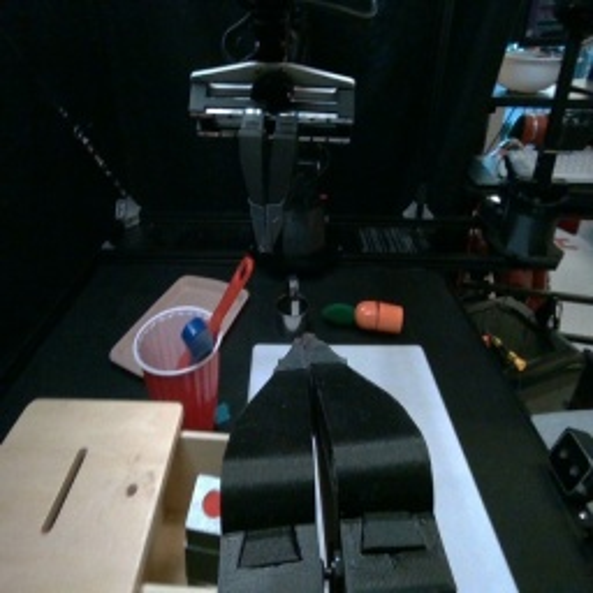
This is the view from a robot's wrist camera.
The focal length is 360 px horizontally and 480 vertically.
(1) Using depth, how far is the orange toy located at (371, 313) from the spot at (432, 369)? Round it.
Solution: approx. 4 inches
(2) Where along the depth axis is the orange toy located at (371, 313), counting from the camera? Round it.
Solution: approx. 22 inches
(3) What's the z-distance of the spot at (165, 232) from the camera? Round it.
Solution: approx. 34 inches
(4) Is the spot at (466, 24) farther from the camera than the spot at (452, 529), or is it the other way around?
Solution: the spot at (466, 24)
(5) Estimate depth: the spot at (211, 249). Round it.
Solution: approx. 32 inches
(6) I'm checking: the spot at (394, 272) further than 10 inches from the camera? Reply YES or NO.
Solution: YES
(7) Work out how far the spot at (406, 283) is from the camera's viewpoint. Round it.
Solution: approx. 27 inches
